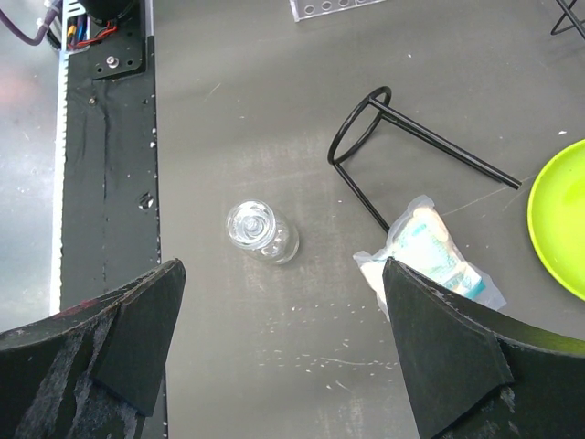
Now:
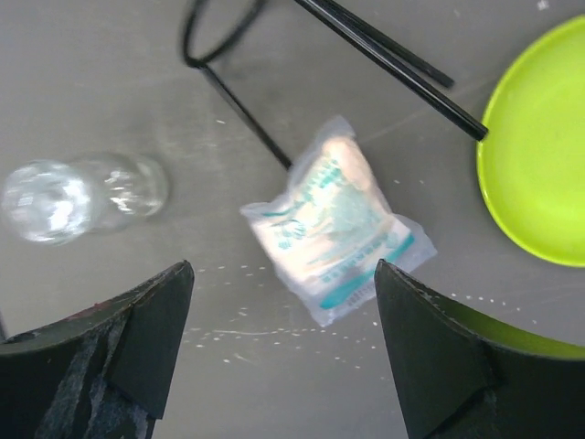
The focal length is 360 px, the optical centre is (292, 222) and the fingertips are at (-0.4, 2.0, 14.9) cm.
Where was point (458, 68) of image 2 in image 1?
[508, 168]
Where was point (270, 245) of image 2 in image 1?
[372, 282]
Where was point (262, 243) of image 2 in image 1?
[367, 279]
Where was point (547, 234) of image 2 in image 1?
out of view
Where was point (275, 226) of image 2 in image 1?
[378, 265]
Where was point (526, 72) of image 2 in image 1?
[557, 170]
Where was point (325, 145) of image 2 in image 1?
[415, 211]
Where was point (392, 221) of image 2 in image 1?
[466, 267]
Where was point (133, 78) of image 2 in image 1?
[286, 174]
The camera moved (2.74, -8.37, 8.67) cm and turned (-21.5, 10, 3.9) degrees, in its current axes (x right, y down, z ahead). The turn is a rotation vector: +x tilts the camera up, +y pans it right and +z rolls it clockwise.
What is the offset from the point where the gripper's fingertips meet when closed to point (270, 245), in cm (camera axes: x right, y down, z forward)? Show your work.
Match in image 1: (372, 282)
Lens distortion: small
Without the rotation = (372, 282) rotated by (21.5, -10, -3.9) degrees = (307, 142)
Parallax in y = 142 - 245 = -103 px
Pixels from centre = 142 - 222 = -80 px
Depth = (focal length * move down - pixels from centre * move ahead) / parallax = (360 * (-8.37) - (-80) * 8.67) / (-103) = (-3013.2 - (-693.6)) / (-103) = -2319.6 / (-103) = 22.5 cm
Right of the camera = (x - centre x) * depth / focal length = (270 - 292) * 22.5 / 360 = -1.4 cm
Down from the camera = (y - centre y) * depth / focal length = (245 - 222) * 22.5 / 360 = 1.4 cm
From the fingertips = (right, down, depth) - fingertips = (-1.4, 1.4, 22.5) - (-0.4, 2.0, 14.9) = (-1.0, -0.6, 7.6) cm
Between the fingers? no
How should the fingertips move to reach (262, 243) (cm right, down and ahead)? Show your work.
Match in image 1: (367, 279)
Lens distortion: small
Without the rotation = (367, 279) rotated by (21.5, -10, -3.9) degrees = (302, 139)
Parallax in y = 139 - 243 = -104 px
Pixels from centre = 139 - 222 = -83 px
Depth = (focal length * move down - pixels from centre * move ahead) / parallax = (360 * (-8.37) - (-83) * 8.67) / (-104) = (-3013.2 - (-719.61)) / (-104) = -2293.59 / (-104) = 22.1 cm
Right of the camera = (x - centre x) * depth / focal length = (262 - 292) * 22.1 / 360 = -1.8 cm
Down from the camera = (y - centre y) * depth / focal length = (243 - 222) * 22.1 / 360 = 1.3 cm
From the fingertips = (right, down, depth) - fingertips = (-1.8, 1.3, 22.1) - (-0.4, 2.0, 14.9) = (-1.4, -0.7, 7.2) cm
Between the fingers? no
